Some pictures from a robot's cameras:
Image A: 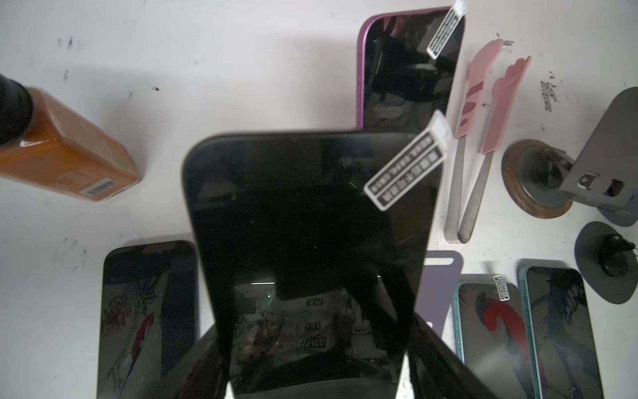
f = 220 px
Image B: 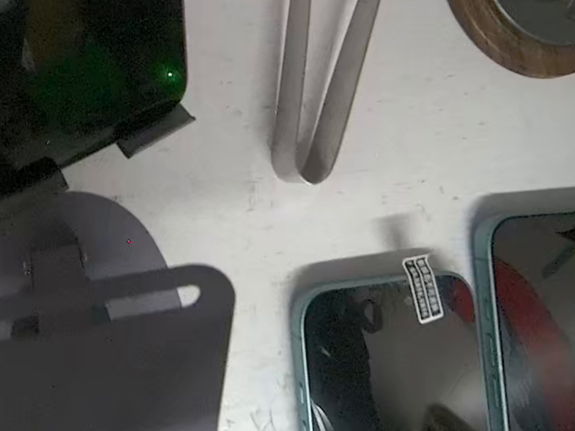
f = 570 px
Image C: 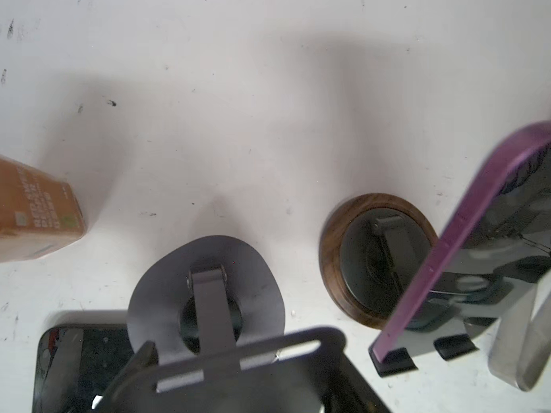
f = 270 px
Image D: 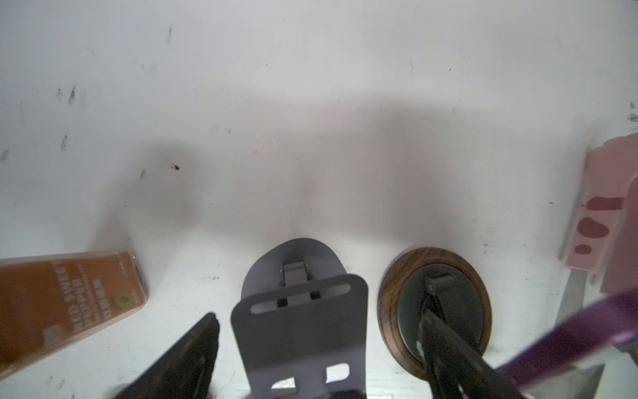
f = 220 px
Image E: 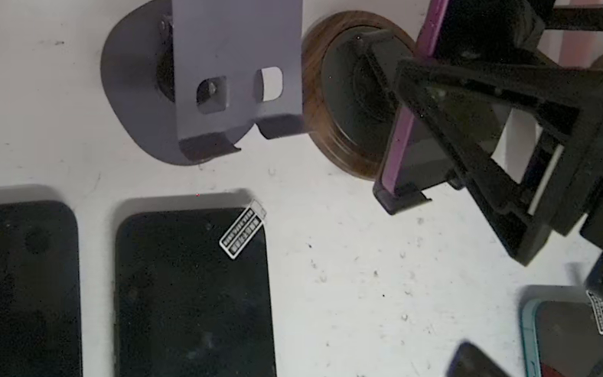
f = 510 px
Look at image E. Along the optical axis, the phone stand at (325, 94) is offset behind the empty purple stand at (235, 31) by 86 mm.
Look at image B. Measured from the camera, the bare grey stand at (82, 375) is 106 mm away.
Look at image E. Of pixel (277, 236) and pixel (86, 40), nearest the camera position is pixel (86, 40).
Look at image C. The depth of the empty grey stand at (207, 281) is 129 mm.
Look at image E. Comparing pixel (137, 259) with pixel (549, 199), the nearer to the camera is pixel (549, 199).
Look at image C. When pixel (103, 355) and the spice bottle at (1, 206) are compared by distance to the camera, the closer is the spice bottle at (1, 206).
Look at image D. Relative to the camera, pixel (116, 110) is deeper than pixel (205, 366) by 96 mm.
